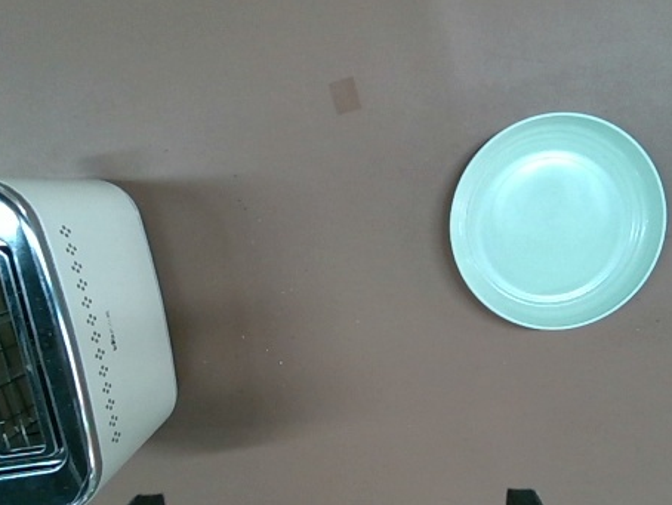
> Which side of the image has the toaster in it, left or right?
Left
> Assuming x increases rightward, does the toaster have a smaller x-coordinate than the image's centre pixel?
Yes
